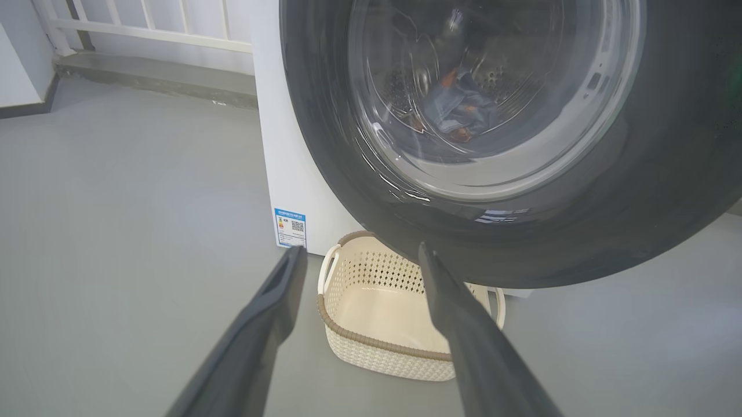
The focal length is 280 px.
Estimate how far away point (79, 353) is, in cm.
42.0
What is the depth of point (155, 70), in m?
1.125
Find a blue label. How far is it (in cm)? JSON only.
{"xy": [290, 227], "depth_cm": 58.4}
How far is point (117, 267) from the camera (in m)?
0.552
